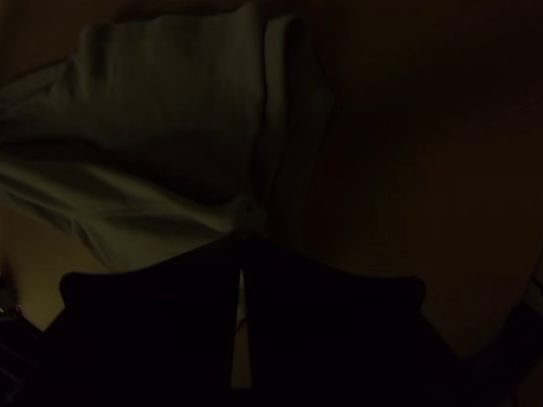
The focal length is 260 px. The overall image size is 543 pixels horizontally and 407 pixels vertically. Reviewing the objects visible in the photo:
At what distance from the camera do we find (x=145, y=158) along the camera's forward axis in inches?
5.70

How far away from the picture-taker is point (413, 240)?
7.30 inches

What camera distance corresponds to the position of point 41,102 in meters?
0.137

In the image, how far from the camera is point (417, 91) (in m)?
0.150

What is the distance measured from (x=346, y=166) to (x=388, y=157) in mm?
32

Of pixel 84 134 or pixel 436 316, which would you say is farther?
pixel 436 316

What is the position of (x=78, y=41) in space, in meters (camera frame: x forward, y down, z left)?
(0.162, -0.155, 0.187)

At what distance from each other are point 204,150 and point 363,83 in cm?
11.5

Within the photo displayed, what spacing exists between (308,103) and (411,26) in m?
0.107

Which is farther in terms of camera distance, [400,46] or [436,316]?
[436,316]

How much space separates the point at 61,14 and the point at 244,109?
0.261 meters

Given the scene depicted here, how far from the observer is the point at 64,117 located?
14.2 cm

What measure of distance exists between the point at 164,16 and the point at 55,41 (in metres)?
0.182

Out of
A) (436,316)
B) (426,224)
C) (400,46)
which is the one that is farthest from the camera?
(436,316)

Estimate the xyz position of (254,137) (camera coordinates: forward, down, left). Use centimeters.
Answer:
(13.3, -3.5, 0.9)

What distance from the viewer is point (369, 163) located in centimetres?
17.2

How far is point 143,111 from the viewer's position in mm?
137

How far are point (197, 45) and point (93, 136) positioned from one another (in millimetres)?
98

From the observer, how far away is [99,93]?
13.4cm

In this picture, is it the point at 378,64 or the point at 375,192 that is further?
the point at 375,192

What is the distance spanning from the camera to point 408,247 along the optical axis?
0.188 meters

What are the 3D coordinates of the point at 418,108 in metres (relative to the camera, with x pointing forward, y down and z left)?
(0.154, -0.063, -0.107)

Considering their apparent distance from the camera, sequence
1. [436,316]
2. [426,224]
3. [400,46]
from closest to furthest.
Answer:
[400,46] → [426,224] → [436,316]
